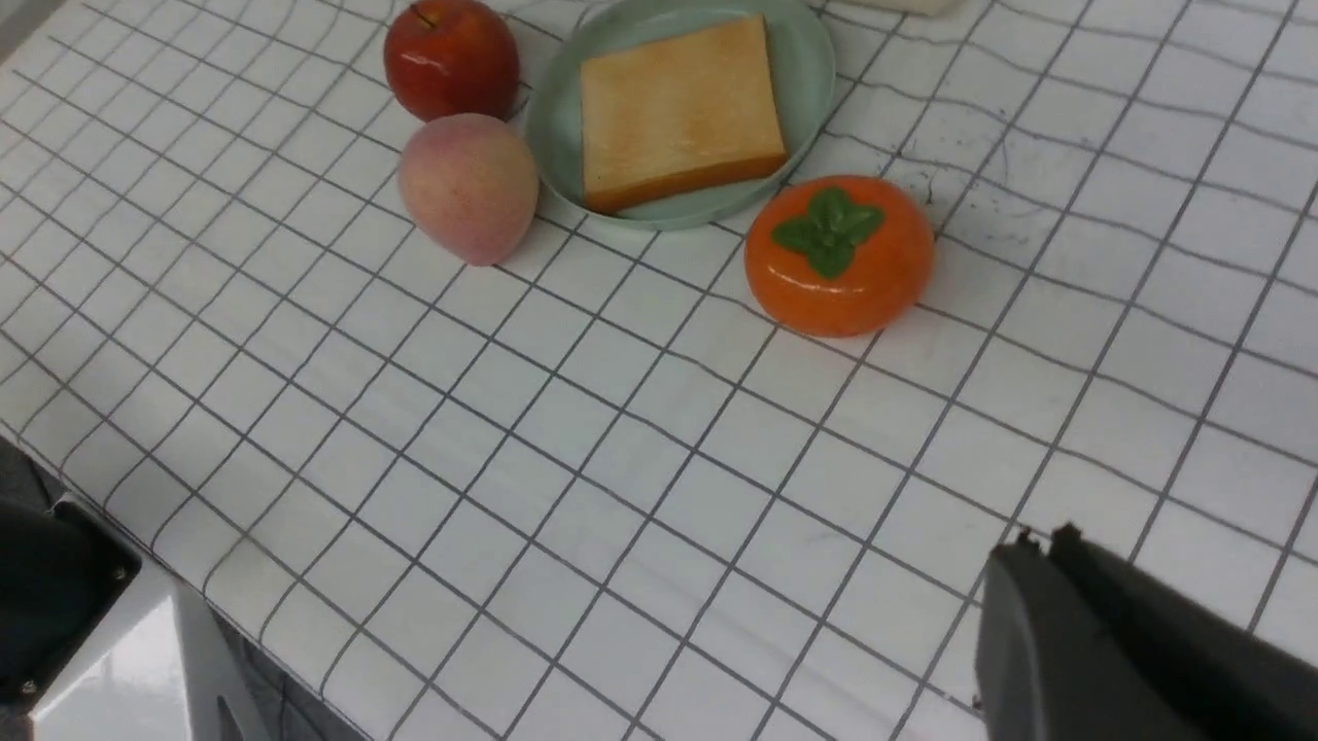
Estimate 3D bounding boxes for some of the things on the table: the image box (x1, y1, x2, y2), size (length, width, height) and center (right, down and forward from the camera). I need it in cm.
- orange persimmon: [745, 176, 934, 338], [8.3, 7.0, 5.9], [9.0, -4.7, 45.6] cm
- pink peach: [398, 113, 539, 266], [6.9, 6.6, 7.7], [-9.8, -9.3, 53.4] cm

